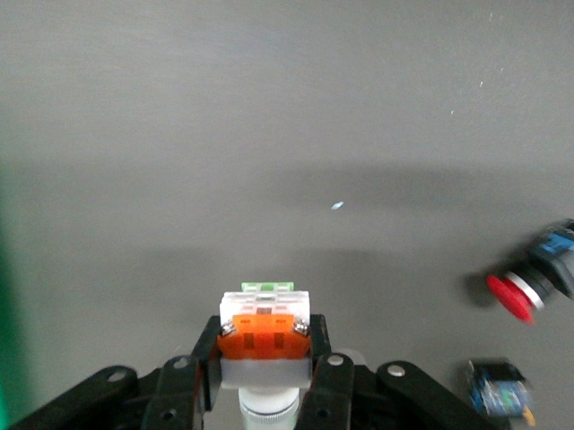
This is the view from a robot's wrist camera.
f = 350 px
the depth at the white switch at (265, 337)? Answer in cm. 13.9 cm
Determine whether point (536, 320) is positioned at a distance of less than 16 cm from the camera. no
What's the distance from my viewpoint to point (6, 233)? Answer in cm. 26.5 cm
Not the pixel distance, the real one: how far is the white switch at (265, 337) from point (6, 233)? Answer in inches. 9.7 in
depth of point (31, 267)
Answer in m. 0.274 m
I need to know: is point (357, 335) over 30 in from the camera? no
